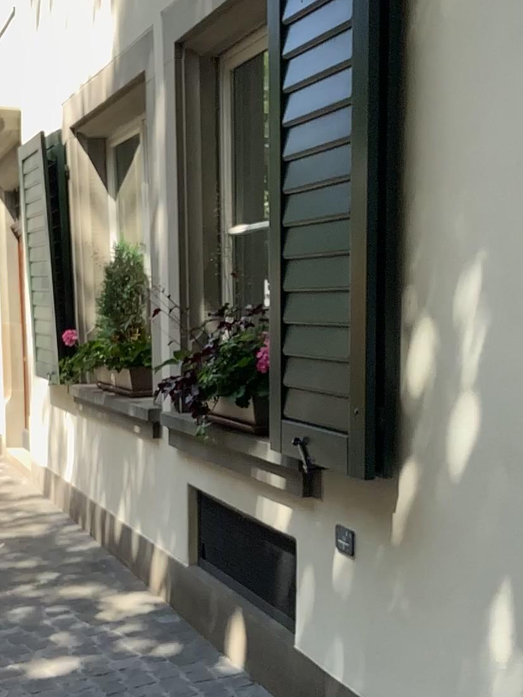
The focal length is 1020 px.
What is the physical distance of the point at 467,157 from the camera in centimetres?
238

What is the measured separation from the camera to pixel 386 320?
8.84 ft

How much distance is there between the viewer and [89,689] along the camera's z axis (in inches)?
141

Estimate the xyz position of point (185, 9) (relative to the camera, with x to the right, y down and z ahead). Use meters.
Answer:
(-0.30, -1.33, 4.12)

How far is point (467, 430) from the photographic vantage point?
7.86 feet

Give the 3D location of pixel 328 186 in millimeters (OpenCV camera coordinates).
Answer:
(184, -442, 2838)

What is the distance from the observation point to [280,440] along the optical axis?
3286 millimetres

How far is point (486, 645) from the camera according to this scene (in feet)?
7.64

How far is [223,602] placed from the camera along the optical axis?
4054mm

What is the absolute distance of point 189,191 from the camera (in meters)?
4.38

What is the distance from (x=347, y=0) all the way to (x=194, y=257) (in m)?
1.83

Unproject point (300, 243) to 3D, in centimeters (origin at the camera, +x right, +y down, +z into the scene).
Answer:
(11, -29, 292)

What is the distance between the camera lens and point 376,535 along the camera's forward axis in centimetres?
279

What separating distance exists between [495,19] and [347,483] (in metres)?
1.28
